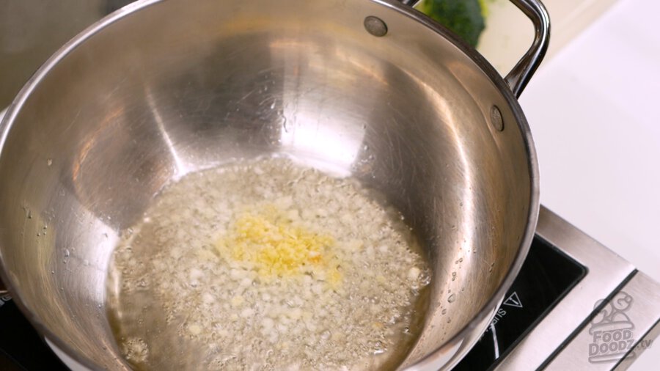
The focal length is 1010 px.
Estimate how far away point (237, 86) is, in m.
0.60
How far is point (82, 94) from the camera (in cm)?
53.2
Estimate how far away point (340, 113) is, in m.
0.60
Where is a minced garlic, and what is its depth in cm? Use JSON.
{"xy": [277, 246], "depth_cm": 55.8}
